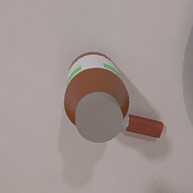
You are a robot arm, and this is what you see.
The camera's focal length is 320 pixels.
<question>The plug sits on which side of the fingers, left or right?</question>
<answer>right</answer>
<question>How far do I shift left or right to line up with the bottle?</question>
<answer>About 0.009 m to the right.</answer>
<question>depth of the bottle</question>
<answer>0.193 m.</answer>
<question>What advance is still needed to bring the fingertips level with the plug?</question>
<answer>0.204 m forward.</answer>
